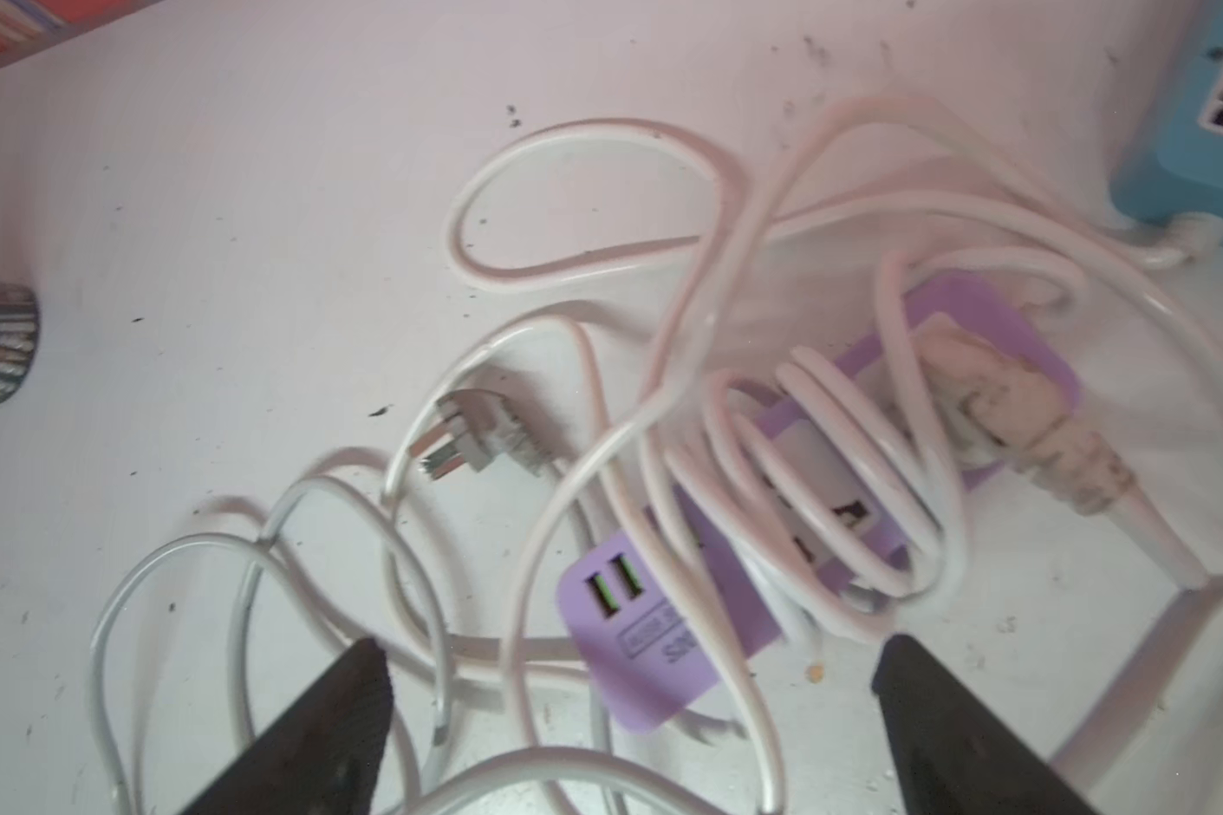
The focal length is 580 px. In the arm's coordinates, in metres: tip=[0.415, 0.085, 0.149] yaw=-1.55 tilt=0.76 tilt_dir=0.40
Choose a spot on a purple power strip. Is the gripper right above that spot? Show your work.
Purple power strip: pixel (640, 634)
Where the gripper would land: (723, 596)
Error right in the picture ≈ -0.026 m
Error up in the picture ≈ -0.011 m
Picture right, in the arm's axes = (cos(yaw), sin(yaw)) = (cos(-1.55), sin(-1.55)) = (0.021, -1.000)
Picture up, in the arm's axes = (-sin(yaw), cos(yaw)) = (1.000, 0.021)
Move = error right · picture right + error up · picture up = -0.026 · (0.021, -1.000) + (-0.011) · (1.000, 0.021) = (-0.012, 0.026) m
Goal = tip + move = (0.415, 0.085) + (-0.012, 0.026) = (0.403, 0.111) m
Length of the move = √((-0.012)² + 0.026²) = 0.029 m
Lined up (within 0.02 m)? 0.029 ≥ 0.02, so no
